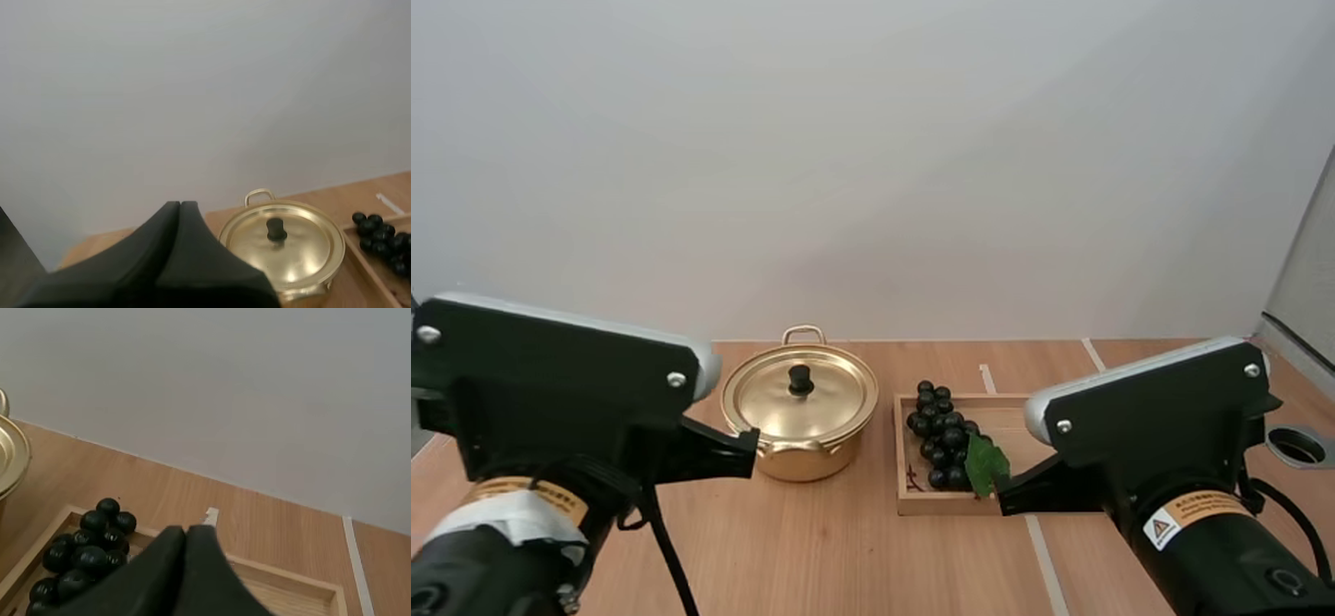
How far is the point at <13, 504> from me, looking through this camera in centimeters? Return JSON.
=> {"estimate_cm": 41.3}
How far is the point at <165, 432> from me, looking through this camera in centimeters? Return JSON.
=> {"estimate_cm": 51.3}
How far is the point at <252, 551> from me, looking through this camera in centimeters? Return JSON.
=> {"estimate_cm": 43.4}
